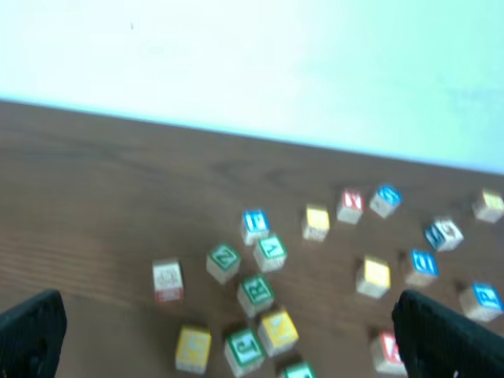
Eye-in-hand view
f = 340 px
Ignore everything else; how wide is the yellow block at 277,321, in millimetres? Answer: 30 mm
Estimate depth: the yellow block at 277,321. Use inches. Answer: 14 in
